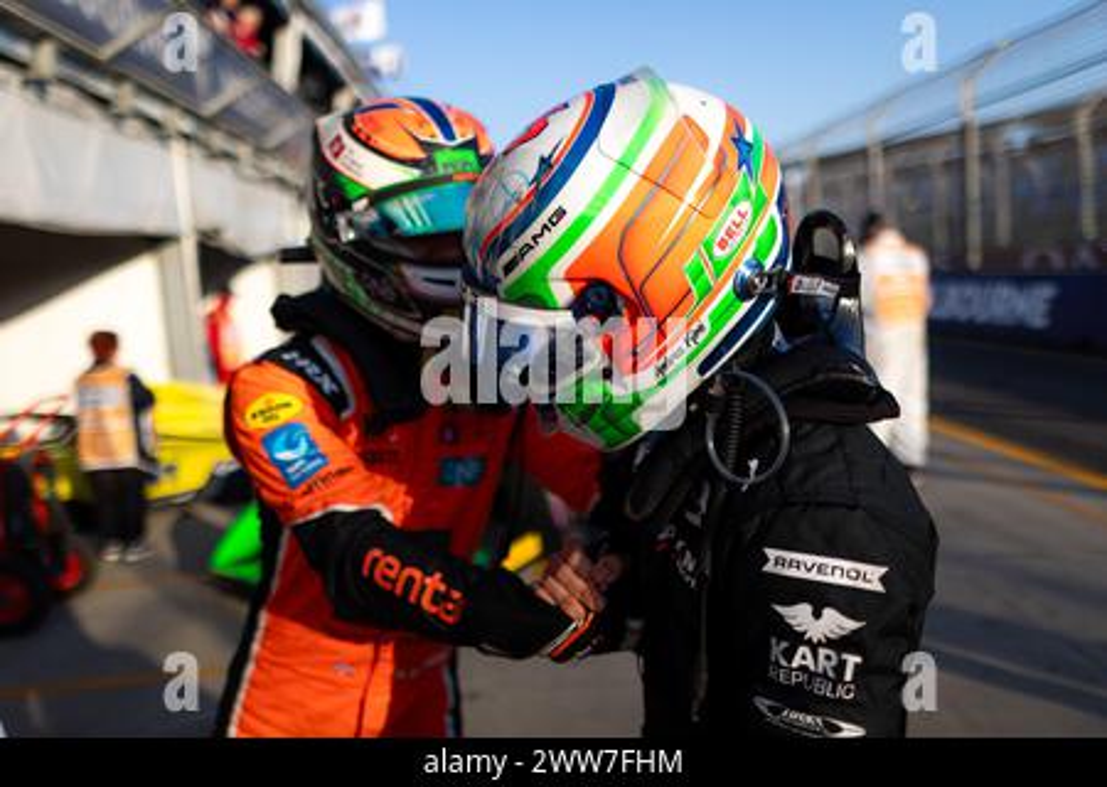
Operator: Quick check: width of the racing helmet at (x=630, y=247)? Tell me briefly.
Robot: Around 263 mm, I'd say.
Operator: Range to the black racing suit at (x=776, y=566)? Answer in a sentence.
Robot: I'd say 927 mm.
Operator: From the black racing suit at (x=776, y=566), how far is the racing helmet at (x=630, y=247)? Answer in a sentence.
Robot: My estimate is 287 mm.
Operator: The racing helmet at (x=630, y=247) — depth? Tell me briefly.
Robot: Estimated at 1020 mm.
